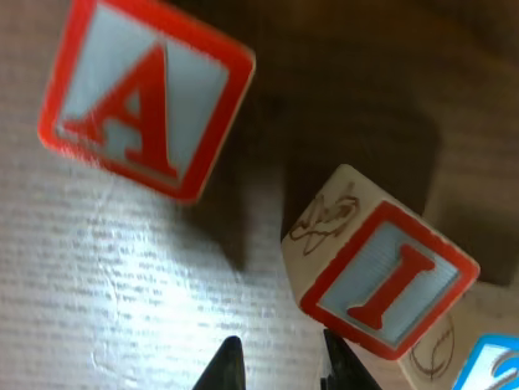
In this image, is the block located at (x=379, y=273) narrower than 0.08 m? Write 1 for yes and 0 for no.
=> 1
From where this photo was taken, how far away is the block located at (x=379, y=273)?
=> 8.6 cm
